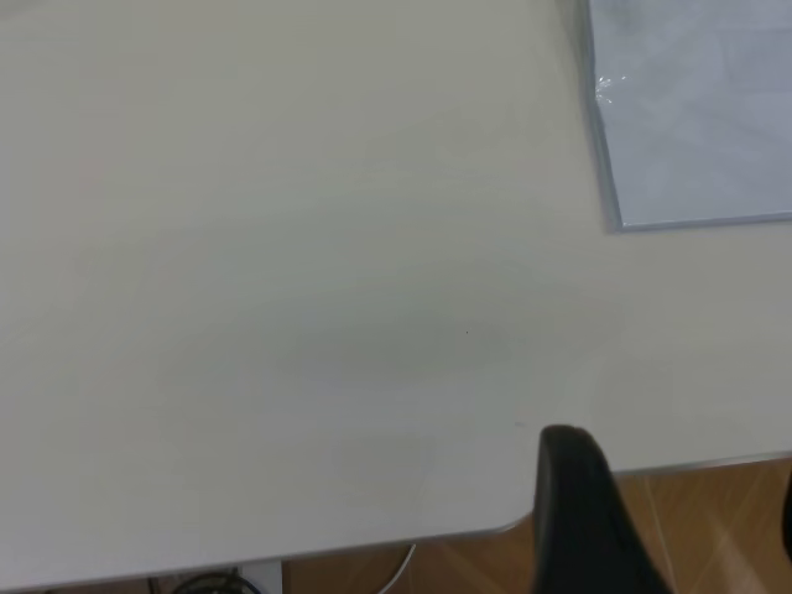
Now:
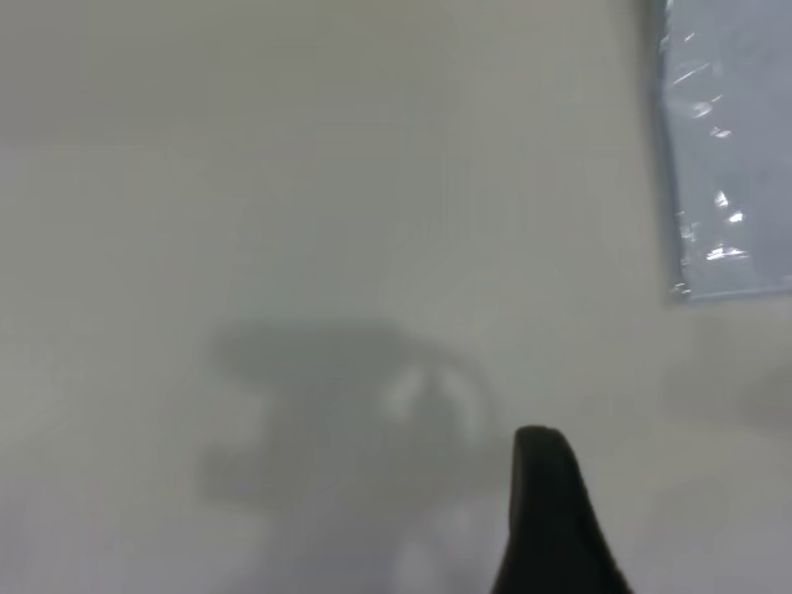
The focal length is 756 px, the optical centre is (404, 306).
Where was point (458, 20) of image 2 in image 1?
[443, 57]
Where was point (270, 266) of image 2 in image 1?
[301, 202]
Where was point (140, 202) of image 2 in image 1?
[212, 161]
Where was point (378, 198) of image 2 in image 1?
[383, 160]
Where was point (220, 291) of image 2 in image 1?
[263, 217]
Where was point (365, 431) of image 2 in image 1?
[367, 313]
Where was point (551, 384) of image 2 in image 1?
[515, 284]
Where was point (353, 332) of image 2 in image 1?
[360, 245]
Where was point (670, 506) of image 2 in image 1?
[618, 376]
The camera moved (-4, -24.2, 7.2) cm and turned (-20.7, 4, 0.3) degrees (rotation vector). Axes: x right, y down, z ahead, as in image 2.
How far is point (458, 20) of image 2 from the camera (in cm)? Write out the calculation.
Match in image 1: (443, 57)
Lens distortion: small
Without the rotation = (443, 57) rotated by (20.7, -4, -0.3) degrees = (390, -304)
Shift in y = -304 - 20 = -324 px
Pixels from centre = -304 - 306 = -610 px
Depth = (focal length · move down - pixels from centre · move ahead) / shift = (756 · (-24.2) - (-610) · 7.2) / (-324) = (-18295.2 - (-4392)) / (-324) = -13903.2 / (-324) = 42.9 cm
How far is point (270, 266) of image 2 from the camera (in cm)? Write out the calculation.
Match in image 1: (301, 202)
Lens distortion: small
Without the rotation = (301, 202) rotated by (20.7, -4, -0.3) degrees = (228, -108)
Shift in y = -108 - 266 = -374 px
Pixels from centre = -108 - 306 = -414 px
Depth = (focal length · move down - pixels from centre · move ahead) / shift = (756 · (-24.2) - (-414) · 7.2) / (-374) = (-18295.2 - (-2980.8)) / (-374) = -15314.4 / (-374) = 40.9 cm
